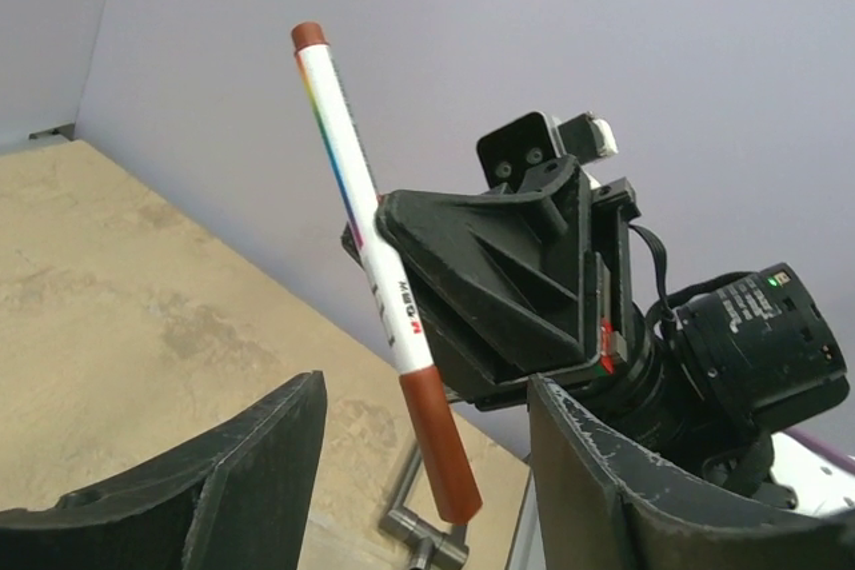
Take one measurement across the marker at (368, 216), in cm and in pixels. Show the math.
Real span ≈ 14.1 cm
Endpoints: (307, 22), (466, 525)
Span in pixels = √((466 − 307)² + (525 − 22)²) = 528 px
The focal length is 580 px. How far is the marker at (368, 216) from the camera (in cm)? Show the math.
Distance from the camera = focal length × real span / span in pixels = 580 × 14.1 / 528 = 15.5 cm
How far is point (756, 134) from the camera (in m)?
0.532
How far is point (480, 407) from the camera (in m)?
0.216
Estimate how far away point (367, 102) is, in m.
0.624
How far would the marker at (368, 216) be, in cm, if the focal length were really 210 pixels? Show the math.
Distance from the camera = focal length × real span / span in pixels = 210 × 14.1 / 528 = 5.6 cm
